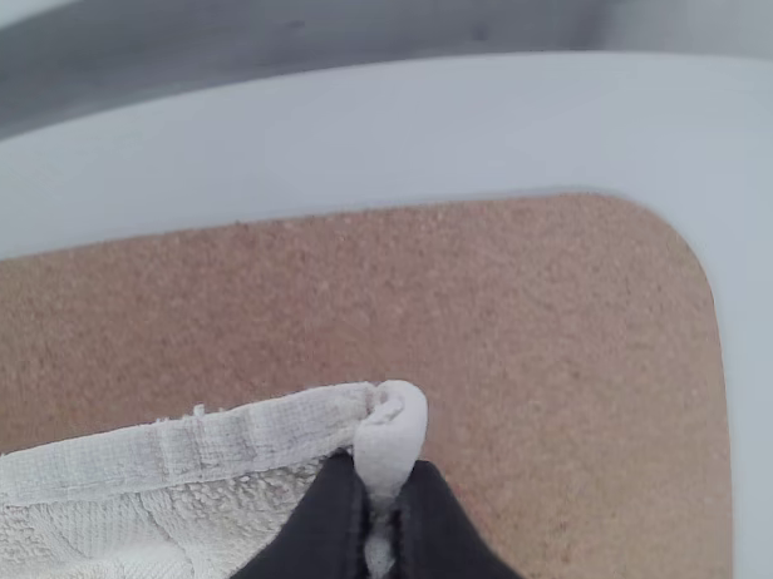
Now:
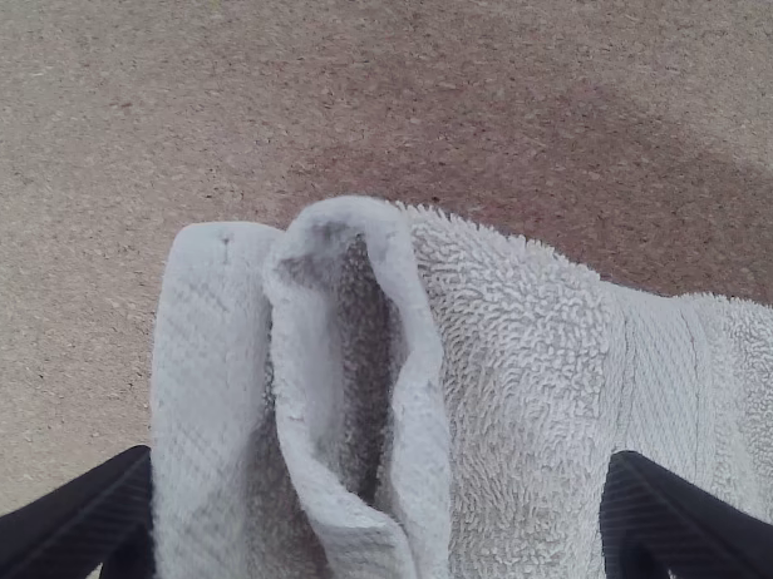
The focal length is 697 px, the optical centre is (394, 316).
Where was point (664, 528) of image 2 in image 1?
on the gripper
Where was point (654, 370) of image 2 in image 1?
out of view
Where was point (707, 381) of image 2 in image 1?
out of view
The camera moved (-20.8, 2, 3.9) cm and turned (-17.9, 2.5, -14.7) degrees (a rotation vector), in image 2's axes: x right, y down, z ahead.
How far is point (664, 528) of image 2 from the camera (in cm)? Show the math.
Same point in image 1: it moves with the camera, so can't triangulate
Depth by eye ≈ 7.4 cm
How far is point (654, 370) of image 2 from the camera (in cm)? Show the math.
Same point in image 1: out of view, so can't triangulate
Depth by eye ≈ 15.5 cm
